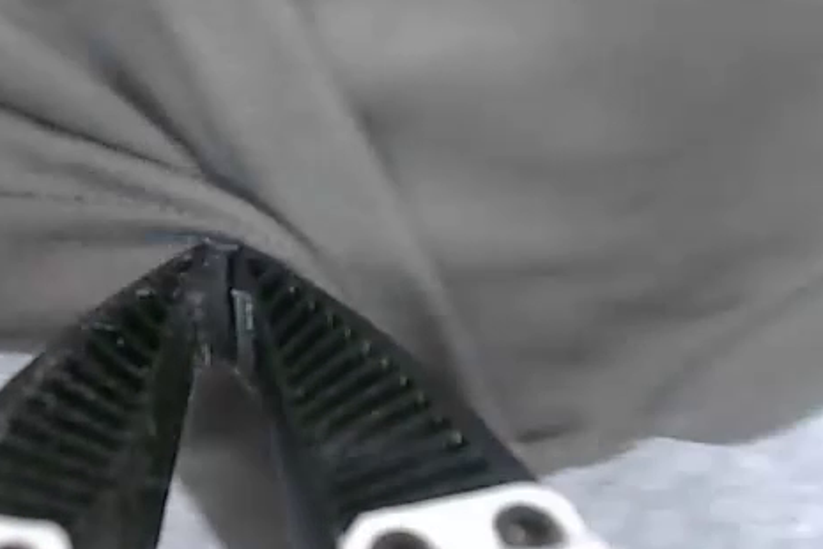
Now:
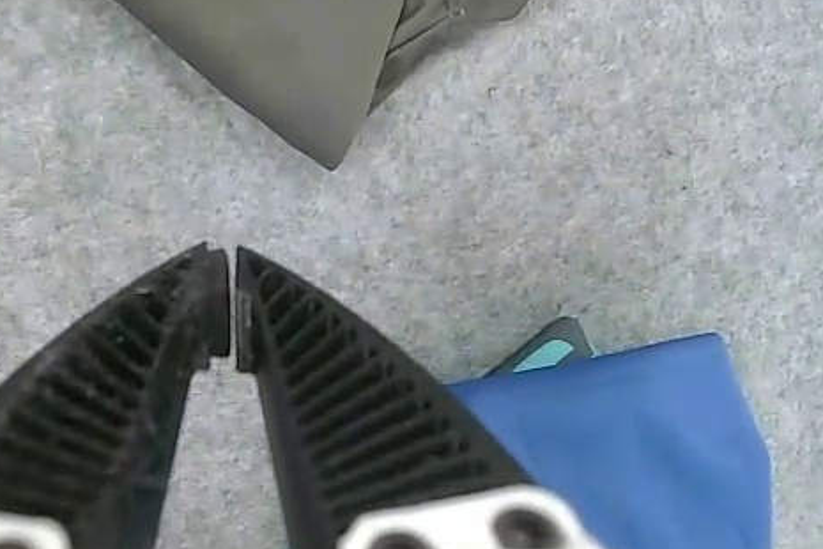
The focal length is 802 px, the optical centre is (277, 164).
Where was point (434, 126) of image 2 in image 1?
hidden
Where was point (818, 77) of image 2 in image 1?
out of view
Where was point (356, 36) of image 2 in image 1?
hidden
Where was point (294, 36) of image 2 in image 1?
hidden
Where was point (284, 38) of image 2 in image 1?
hidden
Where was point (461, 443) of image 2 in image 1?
on the gripper
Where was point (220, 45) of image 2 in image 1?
hidden
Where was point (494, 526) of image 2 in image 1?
on the gripper
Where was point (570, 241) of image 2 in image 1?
out of view
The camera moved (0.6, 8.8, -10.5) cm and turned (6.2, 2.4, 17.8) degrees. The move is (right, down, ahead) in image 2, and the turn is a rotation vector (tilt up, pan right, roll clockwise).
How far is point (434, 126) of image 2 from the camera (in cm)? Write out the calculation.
Same point in image 1: hidden, so can't triangulate
Depth ≈ 27.0 cm
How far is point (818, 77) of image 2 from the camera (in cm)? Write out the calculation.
Same point in image 1: out of view, so can't triangulate
Depth ≈ 30.1 cm
